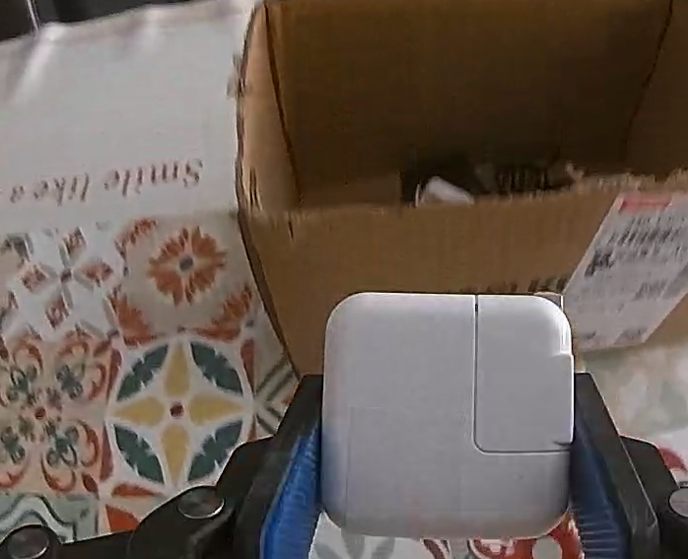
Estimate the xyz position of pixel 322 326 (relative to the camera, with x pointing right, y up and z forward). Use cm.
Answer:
(-0.9, -2.0, 25.7)

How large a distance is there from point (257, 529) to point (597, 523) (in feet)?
0.166

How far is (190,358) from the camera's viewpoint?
13.55 inches

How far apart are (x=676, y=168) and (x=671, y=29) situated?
0.273 feet

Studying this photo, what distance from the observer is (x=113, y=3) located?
1.497 metres

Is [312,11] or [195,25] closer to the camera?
[312,11]

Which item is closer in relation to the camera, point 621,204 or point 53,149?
point 621,204

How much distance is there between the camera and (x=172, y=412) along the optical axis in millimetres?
326

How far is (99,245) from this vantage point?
39.8 cm

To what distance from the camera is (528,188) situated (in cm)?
35.2

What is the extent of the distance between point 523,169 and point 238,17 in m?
0.344

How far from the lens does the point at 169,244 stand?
0.393 metres

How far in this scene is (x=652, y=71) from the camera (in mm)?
318

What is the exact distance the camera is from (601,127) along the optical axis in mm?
358

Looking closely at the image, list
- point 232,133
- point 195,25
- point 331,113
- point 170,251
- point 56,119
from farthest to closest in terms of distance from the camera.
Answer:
point 195,25
point 56,119
point 232,133
point 170,251
point 331,113

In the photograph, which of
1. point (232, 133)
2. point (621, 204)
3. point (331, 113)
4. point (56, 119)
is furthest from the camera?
point (56, 119)

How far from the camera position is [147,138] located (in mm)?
456

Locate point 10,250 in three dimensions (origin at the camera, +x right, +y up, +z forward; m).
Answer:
(-0.251, 0.017, 0.404)

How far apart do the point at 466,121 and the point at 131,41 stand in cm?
37.4

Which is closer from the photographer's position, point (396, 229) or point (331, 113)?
point (396, 229)

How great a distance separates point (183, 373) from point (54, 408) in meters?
0.087

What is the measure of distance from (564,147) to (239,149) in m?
0.241

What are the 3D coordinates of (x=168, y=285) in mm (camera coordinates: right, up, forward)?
(-112, -5, 374)
